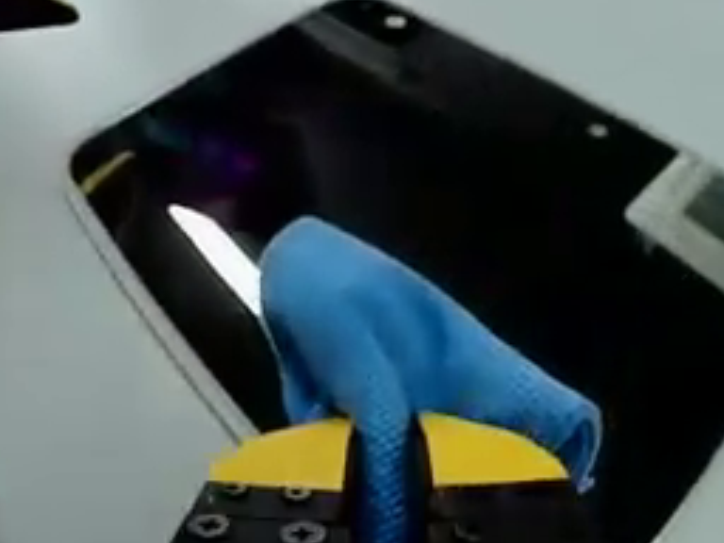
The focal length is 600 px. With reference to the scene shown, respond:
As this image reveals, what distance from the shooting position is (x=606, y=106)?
202 mm

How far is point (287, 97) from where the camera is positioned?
0.223 m

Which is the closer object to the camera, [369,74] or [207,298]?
[207,298]

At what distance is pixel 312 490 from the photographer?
86 mm

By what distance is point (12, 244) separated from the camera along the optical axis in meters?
0.195

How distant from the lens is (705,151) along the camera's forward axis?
191 millimetres

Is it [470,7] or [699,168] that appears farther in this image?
[470,7]

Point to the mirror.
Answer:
(439,224)

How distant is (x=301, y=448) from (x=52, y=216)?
15.4cm

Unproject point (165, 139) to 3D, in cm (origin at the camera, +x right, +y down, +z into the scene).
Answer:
(-7.5, -4.8, 21.5)

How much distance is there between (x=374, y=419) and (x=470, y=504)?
0.038 meters

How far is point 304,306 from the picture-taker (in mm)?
136

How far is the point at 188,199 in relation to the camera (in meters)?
0.196

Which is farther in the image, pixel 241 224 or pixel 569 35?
pixel 569 35

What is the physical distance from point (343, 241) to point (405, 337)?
0.032 meters

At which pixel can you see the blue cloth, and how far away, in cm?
(394, 369), 12.7 cm

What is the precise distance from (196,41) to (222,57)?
1.14 inches

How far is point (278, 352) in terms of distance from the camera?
0.146m

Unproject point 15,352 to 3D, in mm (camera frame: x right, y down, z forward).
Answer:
(-110, 31, 169)
